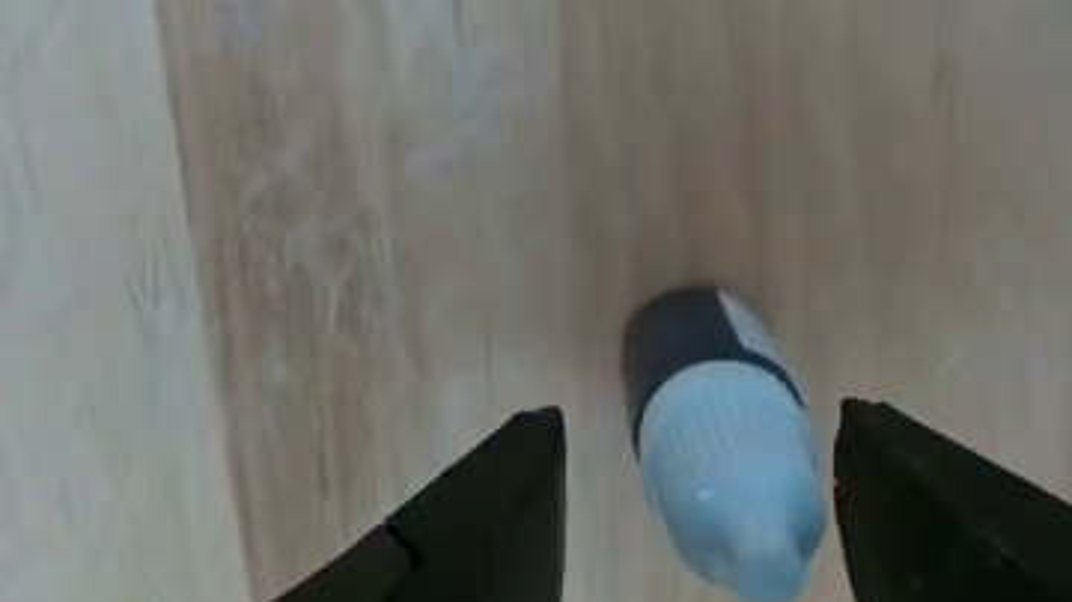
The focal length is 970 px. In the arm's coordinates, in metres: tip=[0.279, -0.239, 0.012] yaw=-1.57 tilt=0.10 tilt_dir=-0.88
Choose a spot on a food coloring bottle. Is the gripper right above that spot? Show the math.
Food coloring bottle: pixel (722, 457)
Spot straight below the gripper: (691, 429)
Offset right in the image ≈ 0.000 m
Offset up in the image ≈ 0.006 m (measured in the arm's xy plane; from this camera angle, the point appears below the landing spot)
Image right, in the arm's axes = (cos(yaw), sin(yaw)) = (cos(-1.57), sin(-1.57)) = (0.001, -1.000)
Image up, in the arm's axes = (-sin(yaw), cos(yaw)) = (1.000, 0.001)
Move = offset right * image right + offset up * image up = 0.000 * (0.001, -1.000) + 0.006 * (1.000, 0.001) = (0.006, 0.000) m
New position = tip + move = (0.279, -0.239) + (0.006, 0.000) = (0.285, -0.239) m
Length of the move = sqrt(0.006^2 + 0.000^2) = 0.006 m
Lined up (within 0.02 m)? 0.006 < 0.02, so yes
